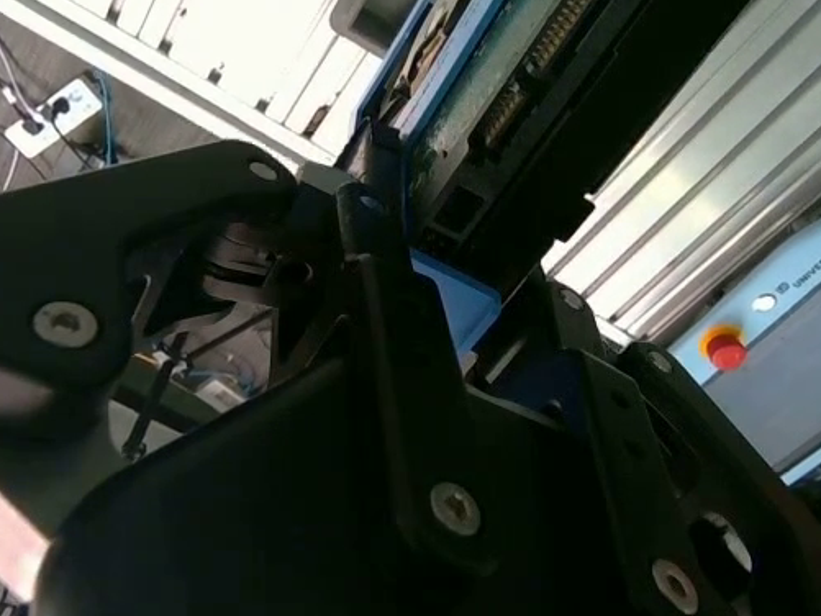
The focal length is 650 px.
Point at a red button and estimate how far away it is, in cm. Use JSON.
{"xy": [726, 351], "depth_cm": 53.0}
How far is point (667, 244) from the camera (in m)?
0.546
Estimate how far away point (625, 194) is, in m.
0.521
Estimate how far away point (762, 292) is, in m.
0.522
